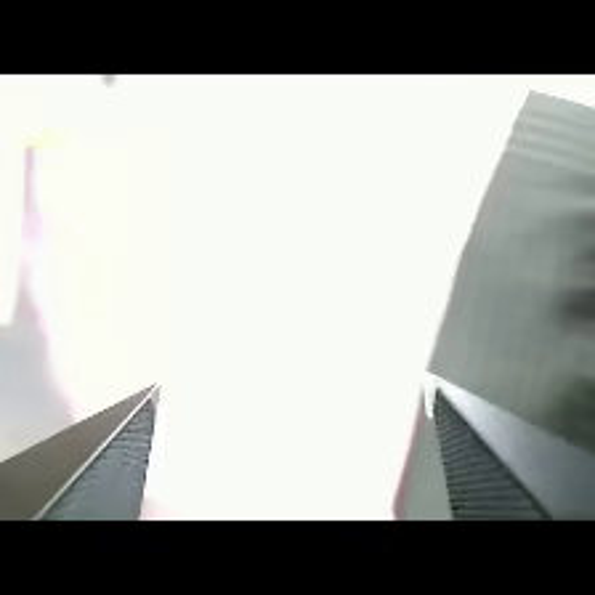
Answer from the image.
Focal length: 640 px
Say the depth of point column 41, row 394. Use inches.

16.6

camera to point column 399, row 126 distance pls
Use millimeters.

411

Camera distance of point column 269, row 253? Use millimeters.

415

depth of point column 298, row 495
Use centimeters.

41.2

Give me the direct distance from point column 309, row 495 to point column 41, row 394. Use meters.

0.188

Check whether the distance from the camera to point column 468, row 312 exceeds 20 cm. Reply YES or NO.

YES.

